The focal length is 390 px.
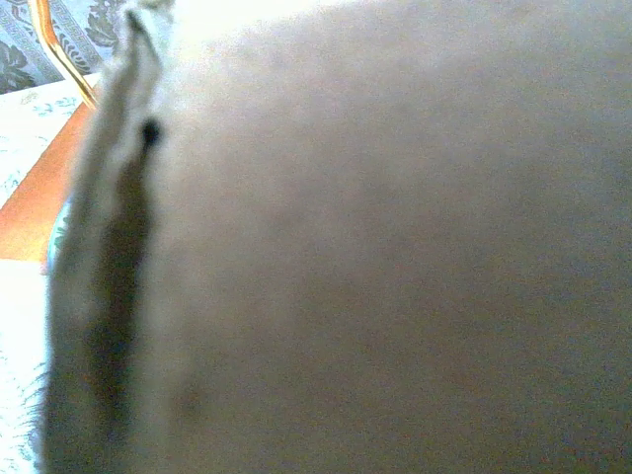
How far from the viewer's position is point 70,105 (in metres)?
0.35

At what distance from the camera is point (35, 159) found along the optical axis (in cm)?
31.2

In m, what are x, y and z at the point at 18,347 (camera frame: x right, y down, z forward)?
(-0.170, 0.062, 0.214)

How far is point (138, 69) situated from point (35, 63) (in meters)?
0.15

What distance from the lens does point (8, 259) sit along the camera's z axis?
0.755 ft

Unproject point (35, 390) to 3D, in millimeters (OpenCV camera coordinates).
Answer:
(-147, 79, 197)

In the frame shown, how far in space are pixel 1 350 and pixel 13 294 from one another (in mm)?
36

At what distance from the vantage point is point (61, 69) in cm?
23.0

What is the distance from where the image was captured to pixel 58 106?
35.3 cm

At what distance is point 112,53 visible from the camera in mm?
380

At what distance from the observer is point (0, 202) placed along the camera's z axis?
28.9 centimetres

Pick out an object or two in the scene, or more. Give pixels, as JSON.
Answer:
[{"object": "paper box", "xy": [395, 257]}]

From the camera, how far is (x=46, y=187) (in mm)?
260
